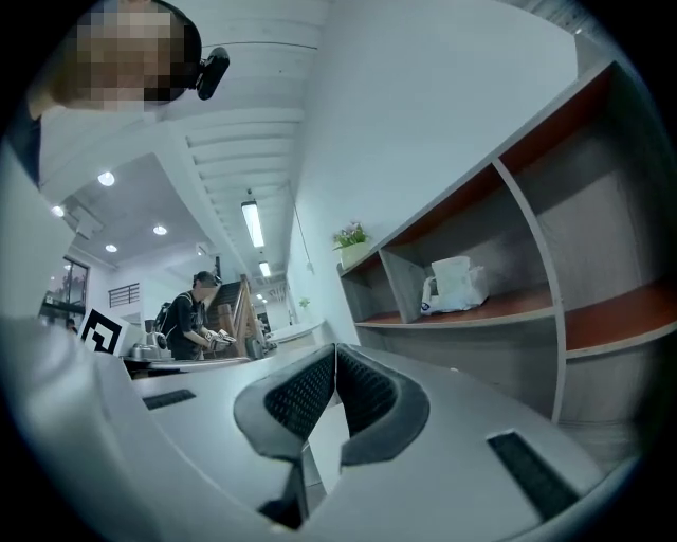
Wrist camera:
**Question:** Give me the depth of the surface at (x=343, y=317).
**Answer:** about 110.7 centimeters

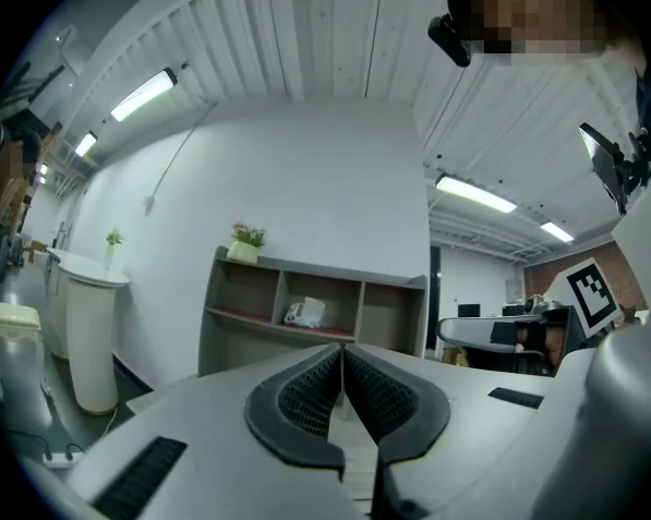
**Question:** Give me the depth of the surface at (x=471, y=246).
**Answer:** about 296.6 centimeters

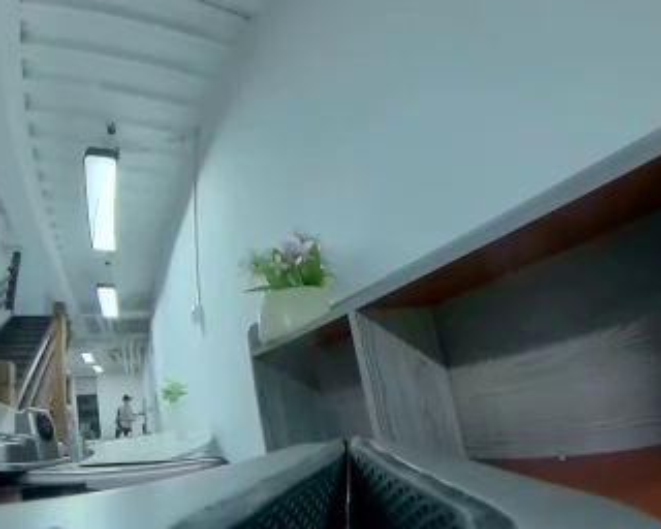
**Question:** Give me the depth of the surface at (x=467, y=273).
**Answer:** about 27.2 centimeters

